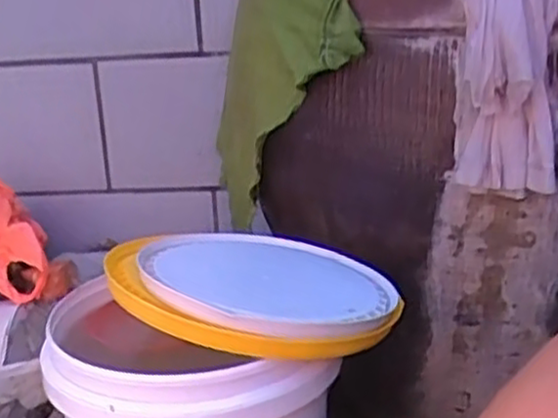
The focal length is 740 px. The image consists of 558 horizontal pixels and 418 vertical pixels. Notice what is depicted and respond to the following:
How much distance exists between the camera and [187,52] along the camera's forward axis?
139.1 cm

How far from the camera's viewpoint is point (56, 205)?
1.523m

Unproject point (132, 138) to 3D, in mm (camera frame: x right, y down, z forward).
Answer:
(-287, -139, 1434)

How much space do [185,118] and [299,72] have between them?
0.644m

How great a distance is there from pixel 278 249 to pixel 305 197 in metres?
0.071

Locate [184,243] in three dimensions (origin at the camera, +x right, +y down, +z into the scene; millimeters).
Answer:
(-105, 39, 818)

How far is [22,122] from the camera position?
1450mm

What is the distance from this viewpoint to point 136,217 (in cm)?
150.4

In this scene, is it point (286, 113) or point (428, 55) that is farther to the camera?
point (286, 113)

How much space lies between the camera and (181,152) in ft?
4.691

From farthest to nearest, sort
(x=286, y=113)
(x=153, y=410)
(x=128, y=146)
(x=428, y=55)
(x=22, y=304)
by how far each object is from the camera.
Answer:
(x=128, y=146) → (x=22, y=304) → (x=286, y=113) → (x=428, y=55) → (x=153, y=410)

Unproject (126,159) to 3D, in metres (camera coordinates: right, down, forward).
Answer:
(-0.302, -0.098, 1.452)

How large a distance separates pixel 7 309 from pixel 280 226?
1.597 ft

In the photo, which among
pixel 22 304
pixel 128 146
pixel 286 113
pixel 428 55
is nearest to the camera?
pixel 428 55

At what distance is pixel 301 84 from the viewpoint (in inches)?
31.42

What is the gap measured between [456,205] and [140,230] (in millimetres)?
883

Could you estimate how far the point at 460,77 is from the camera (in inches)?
28.44

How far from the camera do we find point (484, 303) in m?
0.846

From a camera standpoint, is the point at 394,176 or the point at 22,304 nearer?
the point at 394,176

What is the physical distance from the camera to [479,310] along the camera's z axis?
0.853 meters

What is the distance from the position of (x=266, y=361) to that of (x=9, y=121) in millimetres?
1012

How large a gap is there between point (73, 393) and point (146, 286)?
0.374 feet

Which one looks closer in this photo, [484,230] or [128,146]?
[484,230]
